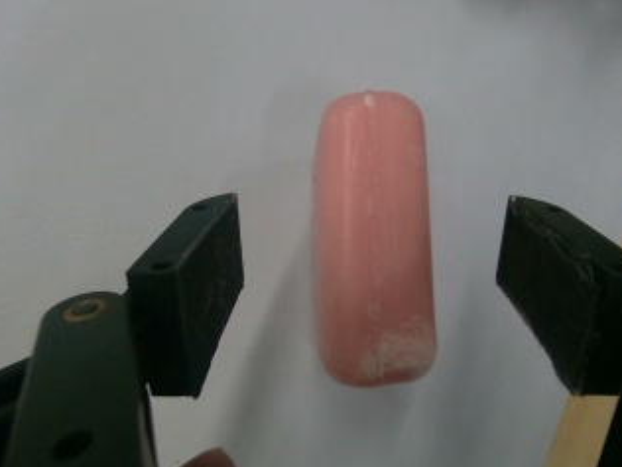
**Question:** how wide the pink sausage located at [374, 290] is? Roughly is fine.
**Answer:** 0.03 m.

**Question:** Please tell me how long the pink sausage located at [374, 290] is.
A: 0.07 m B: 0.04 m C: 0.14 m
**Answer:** A

